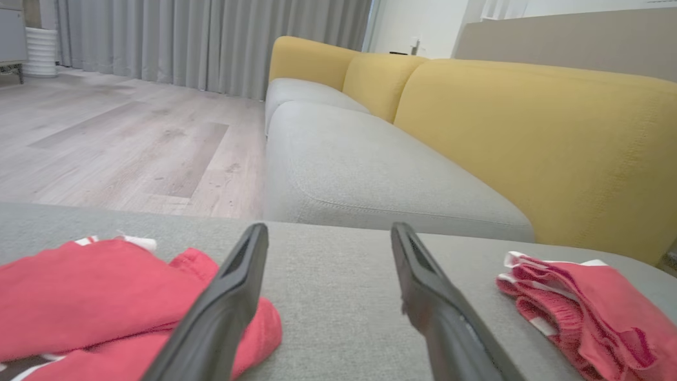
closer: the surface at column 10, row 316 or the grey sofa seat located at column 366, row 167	surface at column 10, row 316
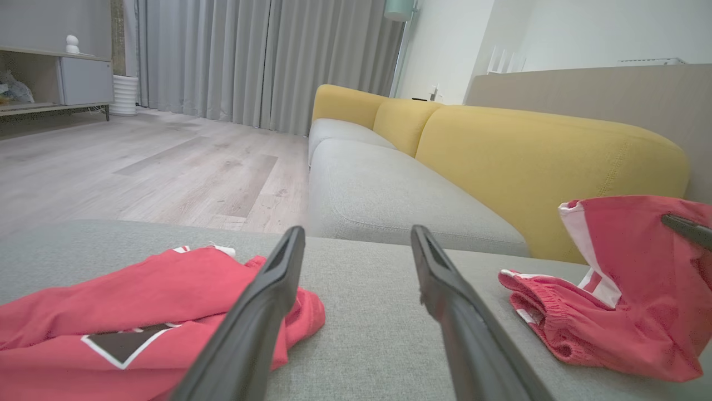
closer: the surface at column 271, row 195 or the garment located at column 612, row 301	garment located at column 612, row 301
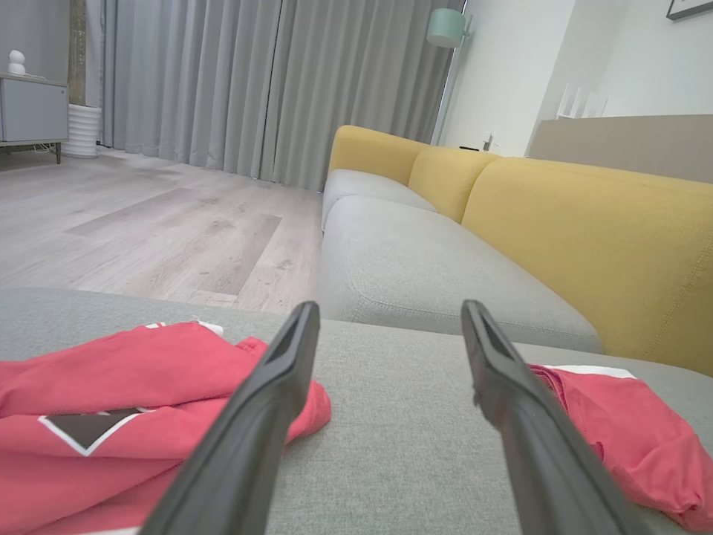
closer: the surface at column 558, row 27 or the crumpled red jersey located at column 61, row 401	crumpled red jersey located at column 61, row 401
